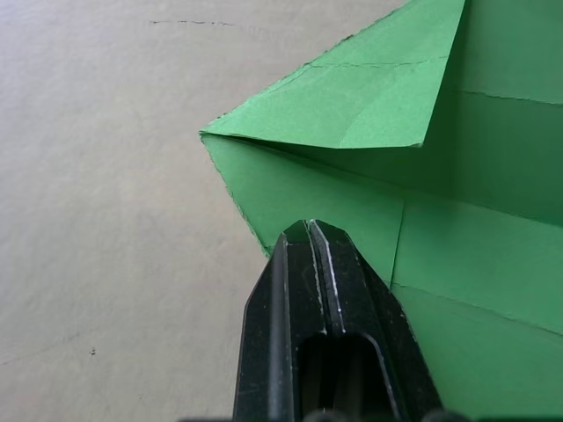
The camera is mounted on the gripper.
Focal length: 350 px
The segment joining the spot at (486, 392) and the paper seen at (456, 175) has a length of 0.061 m.
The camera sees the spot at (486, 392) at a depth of 0.085 m.
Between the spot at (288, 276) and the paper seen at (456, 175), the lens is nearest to the spot at (288, 276).
